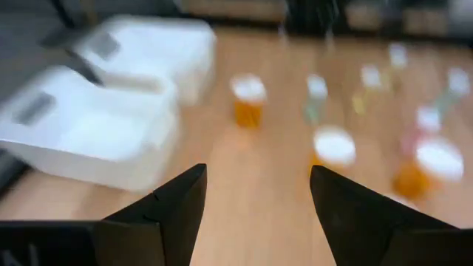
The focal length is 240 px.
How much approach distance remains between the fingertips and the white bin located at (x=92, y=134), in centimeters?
About 24.4 centimeters along the axis.

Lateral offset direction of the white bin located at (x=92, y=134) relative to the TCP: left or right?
Left!

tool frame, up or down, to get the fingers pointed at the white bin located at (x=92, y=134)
In the gripper frame, the vertical direction toward the white bin located at (x=92, y=134) is down.

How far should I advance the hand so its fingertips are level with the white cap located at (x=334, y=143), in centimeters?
Around 15.1 centimeters forward.

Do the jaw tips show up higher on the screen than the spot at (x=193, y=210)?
Yes.

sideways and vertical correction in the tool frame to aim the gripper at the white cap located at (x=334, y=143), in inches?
The sideways and vertical offset from the gripper's axis to the white cap located at (x=334, y=143) is 3.8 inches to the right and 1.7 inches down.

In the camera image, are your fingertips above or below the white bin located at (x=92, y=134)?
The fingertips appear below the white bin located at (x=92, y=134) in the camera image.

